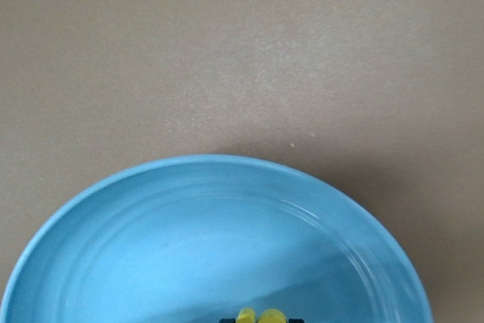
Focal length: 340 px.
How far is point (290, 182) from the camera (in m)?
0.14
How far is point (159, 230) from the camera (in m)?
0.16
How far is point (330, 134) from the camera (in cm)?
15.7
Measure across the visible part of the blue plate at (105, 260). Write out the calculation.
Physical size ≈ 17.4 cm
Edges: (6, 290), (414, 270)
Apparent size = √((414 - 6)² + (290 - 270)²) = 408 px
